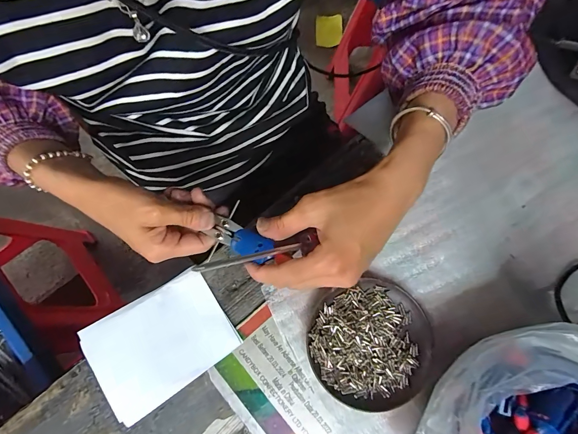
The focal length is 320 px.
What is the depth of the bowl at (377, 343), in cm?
31.4
